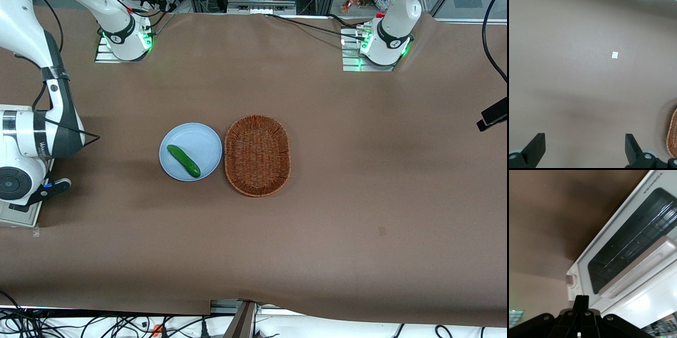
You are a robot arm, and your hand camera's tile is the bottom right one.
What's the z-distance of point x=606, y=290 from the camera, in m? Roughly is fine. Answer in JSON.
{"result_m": 0.21}
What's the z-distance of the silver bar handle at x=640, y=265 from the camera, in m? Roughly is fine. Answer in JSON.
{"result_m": 0.18}
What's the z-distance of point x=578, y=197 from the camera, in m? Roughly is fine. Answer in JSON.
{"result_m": 0.28}
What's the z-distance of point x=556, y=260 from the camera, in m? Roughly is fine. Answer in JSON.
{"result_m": 0.41}
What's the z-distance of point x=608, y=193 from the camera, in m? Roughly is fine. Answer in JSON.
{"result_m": 0.29}
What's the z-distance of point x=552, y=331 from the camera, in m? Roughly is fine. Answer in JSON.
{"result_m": 0.08}
